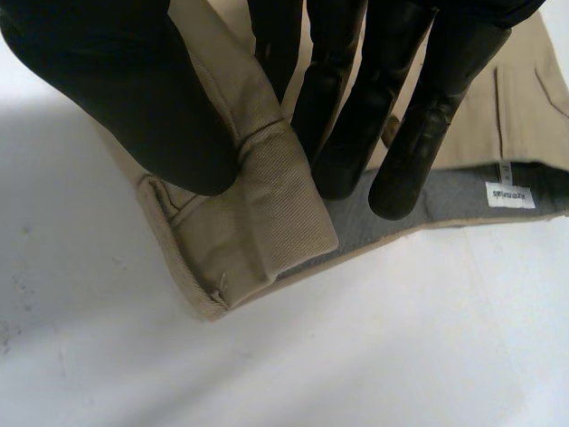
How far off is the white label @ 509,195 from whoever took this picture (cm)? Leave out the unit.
26
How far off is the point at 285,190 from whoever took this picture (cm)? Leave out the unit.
11
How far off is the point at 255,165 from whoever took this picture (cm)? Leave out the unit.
11
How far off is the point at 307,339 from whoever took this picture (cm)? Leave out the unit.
16
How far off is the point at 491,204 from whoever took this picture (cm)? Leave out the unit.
24
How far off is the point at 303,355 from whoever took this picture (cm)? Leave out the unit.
16
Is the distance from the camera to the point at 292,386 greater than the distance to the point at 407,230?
no
